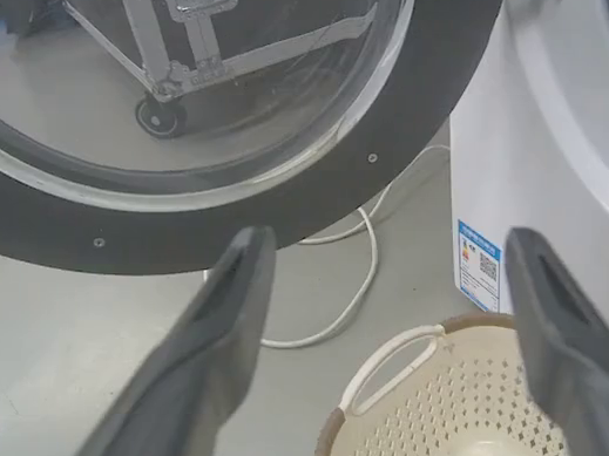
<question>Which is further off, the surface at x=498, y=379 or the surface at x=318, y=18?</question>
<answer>the surface at x=498, y=379</answer>
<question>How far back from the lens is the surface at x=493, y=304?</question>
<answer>644 mm</answer>
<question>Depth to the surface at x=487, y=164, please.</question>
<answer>536 mm</answer>
